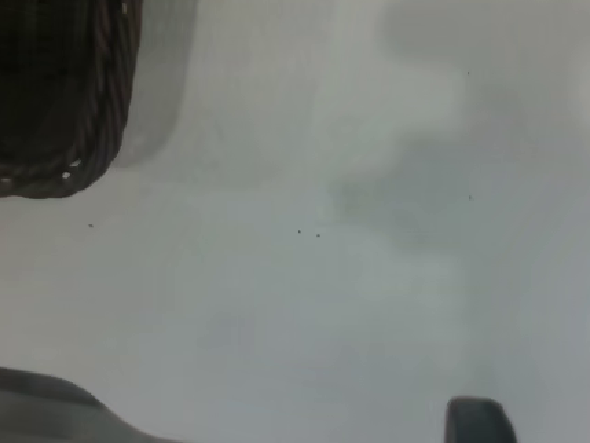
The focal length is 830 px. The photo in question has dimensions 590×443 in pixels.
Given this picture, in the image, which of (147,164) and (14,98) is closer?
(14,98)

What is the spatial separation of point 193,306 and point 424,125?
0.150 meters

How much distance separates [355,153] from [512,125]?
78 millimetres

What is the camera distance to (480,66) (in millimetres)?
407

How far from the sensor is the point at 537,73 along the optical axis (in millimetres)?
406

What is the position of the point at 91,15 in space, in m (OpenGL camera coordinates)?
(-0.077, 0.078, -0.323)

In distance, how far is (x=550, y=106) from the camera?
0.409 metres

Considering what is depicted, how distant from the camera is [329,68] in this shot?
1.349 feet

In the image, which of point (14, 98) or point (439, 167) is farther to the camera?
point (439, 167)

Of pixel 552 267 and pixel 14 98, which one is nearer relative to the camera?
pixel 14 98

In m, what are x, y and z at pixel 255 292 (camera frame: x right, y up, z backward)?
(-0.021, -0.037, -0.434)

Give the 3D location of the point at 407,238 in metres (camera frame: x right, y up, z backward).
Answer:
(0.057, -0.009, -0.424)

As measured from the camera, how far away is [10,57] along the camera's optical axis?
41.0 centimetres

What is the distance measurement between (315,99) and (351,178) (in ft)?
0.140

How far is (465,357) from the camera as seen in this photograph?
17.10 inches

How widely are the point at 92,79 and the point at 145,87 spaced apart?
96 mm

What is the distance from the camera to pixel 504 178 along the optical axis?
0.416 meters

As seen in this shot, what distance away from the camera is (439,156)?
16.38 inches

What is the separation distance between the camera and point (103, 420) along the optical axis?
2.508 feet

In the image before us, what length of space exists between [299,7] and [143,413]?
22.7 cm

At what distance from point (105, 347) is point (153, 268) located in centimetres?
5.1
